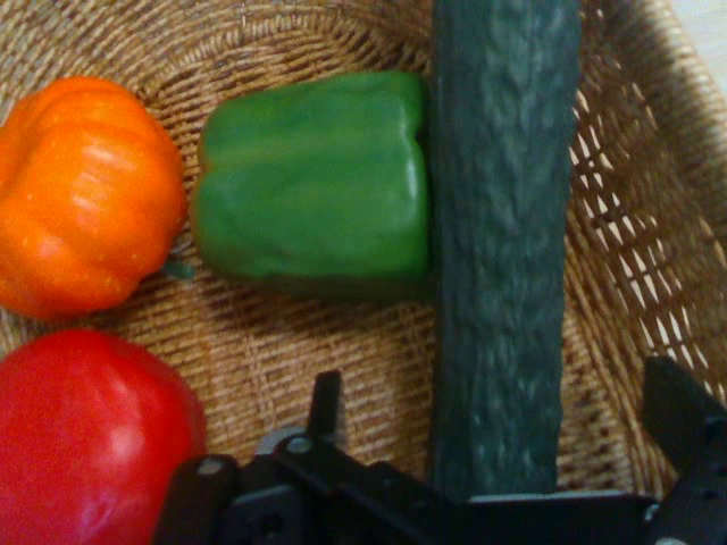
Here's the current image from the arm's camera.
<question>Give me the direct distance from the spot at pixel (635,215) to the pepper at (311,183). Give it in centimeters. Reply in plain English.</question>
<answer>Looks like 9.7 centimetres.</answer>
<question>From the camera's point of view, is the cucumber at (500,226) more than 30 centimetres away?</question>
<answer>no</answer>
<question>Looking from the camera, how much further away is the spot at pixel (197,30) than the orange fruit at (80,194) (centimeters)? Reply in plain English.</question>
<answer>Roughly 6.1 centimetres.</answer>
